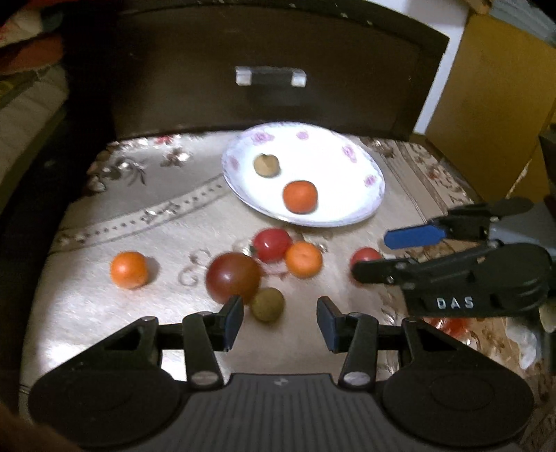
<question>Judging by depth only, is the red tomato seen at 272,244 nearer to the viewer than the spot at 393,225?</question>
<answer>Yes</answer>
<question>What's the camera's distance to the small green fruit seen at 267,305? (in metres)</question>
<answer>0.180 m</answer>
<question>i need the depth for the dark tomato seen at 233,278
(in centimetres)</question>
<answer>17.4 cm</answer>
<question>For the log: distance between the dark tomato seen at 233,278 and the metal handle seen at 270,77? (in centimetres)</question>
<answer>25.1 cm</answer>
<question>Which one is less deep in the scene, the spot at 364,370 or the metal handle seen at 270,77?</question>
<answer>The spot at 364,370</answer>
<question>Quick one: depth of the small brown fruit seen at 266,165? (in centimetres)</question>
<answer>26.8 cm</answer>
